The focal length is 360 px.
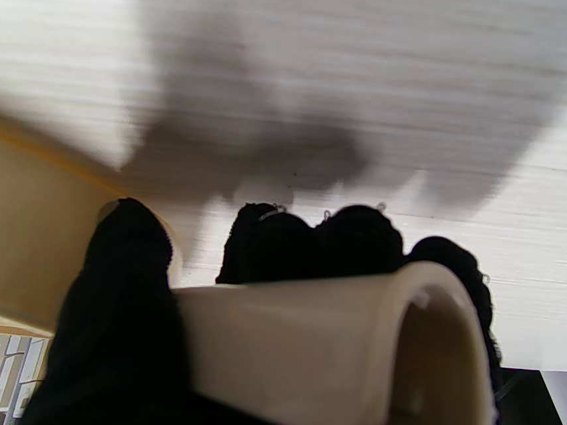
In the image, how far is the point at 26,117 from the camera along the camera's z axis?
4.25 inches

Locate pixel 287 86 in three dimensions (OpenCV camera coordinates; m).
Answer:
(0.001, -0.028, 0.082)

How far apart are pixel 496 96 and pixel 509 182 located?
3.7 centimetres

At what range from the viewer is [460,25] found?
0.204 ft

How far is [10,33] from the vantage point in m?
0.081

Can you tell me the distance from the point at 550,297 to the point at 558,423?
585 millimetres

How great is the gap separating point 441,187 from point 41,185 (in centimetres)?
12.3

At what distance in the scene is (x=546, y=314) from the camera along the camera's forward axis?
0.743 ft

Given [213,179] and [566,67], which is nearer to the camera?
[566,67]

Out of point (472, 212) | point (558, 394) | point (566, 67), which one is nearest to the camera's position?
point (566, 67)

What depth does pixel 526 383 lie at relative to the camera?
598 millimetres

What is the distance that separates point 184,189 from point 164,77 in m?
0.054

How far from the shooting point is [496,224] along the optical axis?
12.6cm

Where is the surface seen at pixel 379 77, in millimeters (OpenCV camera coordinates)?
(20, -29, 76)

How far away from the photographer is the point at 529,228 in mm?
124

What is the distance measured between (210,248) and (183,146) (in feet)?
0.283

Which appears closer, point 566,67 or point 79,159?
point 566,67

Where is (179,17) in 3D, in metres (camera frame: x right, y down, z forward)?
(-0.020, -0.037, 0.071)

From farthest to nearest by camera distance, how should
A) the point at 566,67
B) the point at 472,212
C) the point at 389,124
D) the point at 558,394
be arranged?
the point at 558,394 → the point at 472,212 → the point at 389,124 → the point at 566,67

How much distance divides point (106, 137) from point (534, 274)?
0.616ft

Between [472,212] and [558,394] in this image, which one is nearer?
[472,212]

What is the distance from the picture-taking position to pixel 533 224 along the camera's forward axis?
0.400ft

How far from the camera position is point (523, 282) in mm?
175
